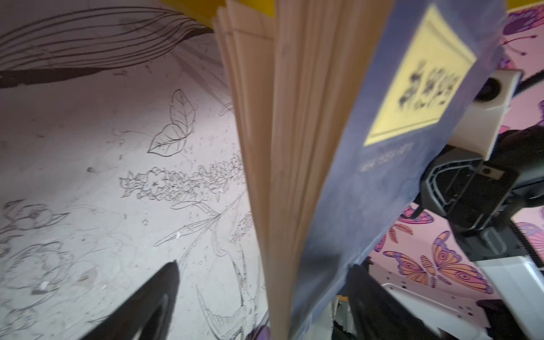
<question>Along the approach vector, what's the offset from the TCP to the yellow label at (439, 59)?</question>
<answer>1.5 centimetres</answer>
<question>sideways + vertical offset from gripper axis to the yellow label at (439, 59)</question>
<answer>6.5 centimetres to the right, then 8.9 centimetres up</answer>
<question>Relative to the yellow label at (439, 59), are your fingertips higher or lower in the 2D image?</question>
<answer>lower</answer>
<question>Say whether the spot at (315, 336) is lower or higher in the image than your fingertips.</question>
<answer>lower</answer>
